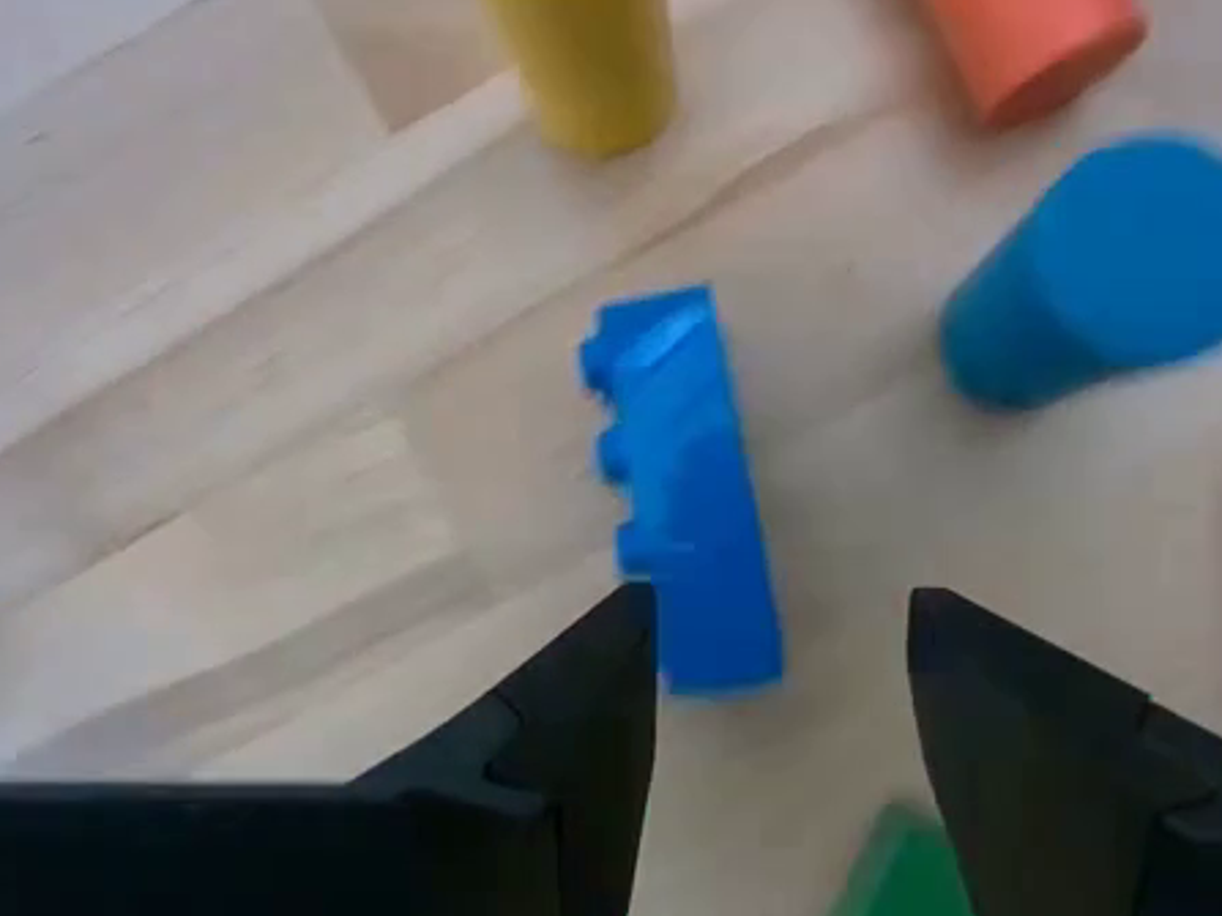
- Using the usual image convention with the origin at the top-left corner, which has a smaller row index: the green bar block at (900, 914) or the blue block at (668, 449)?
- the blue block
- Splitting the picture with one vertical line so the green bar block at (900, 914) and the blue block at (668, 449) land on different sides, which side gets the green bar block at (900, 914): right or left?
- right
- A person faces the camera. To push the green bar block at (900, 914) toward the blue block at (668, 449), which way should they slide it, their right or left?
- right
